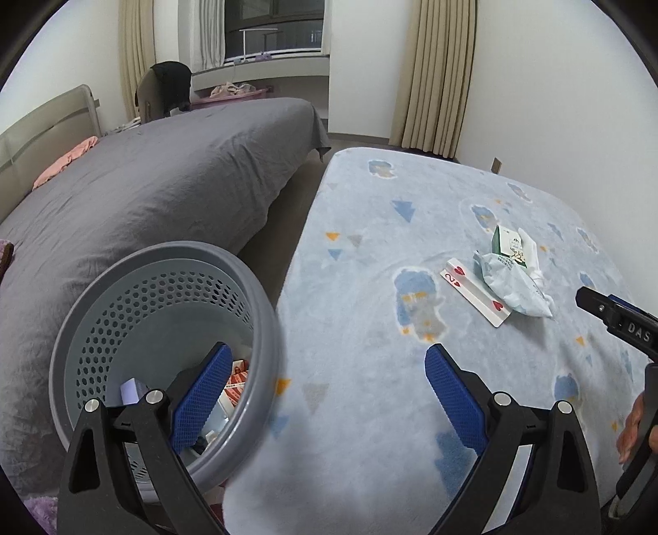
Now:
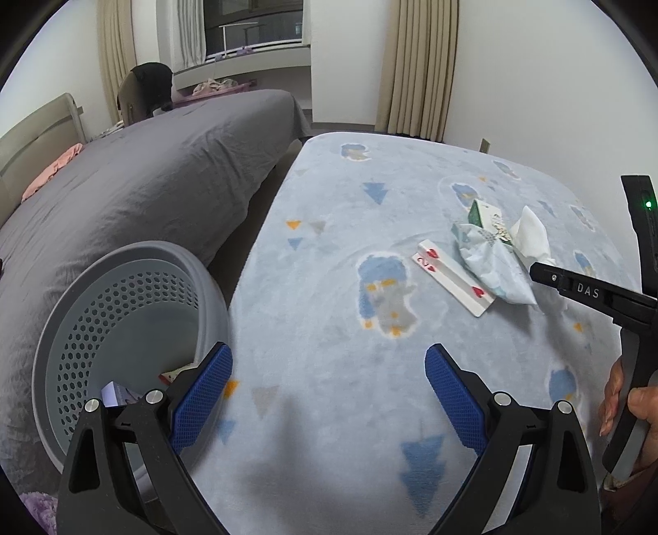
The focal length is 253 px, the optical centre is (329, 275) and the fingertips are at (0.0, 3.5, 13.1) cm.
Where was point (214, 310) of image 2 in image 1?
[265, 313]
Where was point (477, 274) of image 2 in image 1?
[500, 295]
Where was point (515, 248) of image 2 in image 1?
[528, 270]
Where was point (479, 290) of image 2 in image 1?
[498, 304]
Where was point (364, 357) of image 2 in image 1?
[403, 359]
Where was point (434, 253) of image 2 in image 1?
[460, 270]
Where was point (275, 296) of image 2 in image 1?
[322, 302]
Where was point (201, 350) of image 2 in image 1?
[257, 350]
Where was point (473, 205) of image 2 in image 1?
[496, 231]
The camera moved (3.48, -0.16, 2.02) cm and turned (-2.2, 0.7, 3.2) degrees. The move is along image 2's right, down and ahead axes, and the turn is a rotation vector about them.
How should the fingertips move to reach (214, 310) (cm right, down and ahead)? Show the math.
In image 1: (265, 313)
Lens distortion: too large to triangulate
Estimated depth ≈ 16.9 cm
Right of the camera ≈ -8.4 cm
Down from the camera ≈ 2.5 cm
Offset = (right, down, depth) - fingertips = (-8.4, 2.5, 16.9) - (0.0, 3.5, 13.1) = (-8.4, -1.0, 3.8) cm
Would the fingertips close on that exact spot? no
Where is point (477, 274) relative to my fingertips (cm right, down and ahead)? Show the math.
In image 1: (500, 295)
Lens distortion: too large to triangulate
Estimated depth ≈ 18.4 cm
Right of the camera ≈ 12.3 cm
Down from the camera ≈ -0.1 cm
Offset = (right, down, depth) - fingertips = (12.3, -0.1, 18.4) - (0.0, 3.5, 13.1) = (12.3, -3.6, 5.3) cm
Would the fingertips close on that exact spot? no
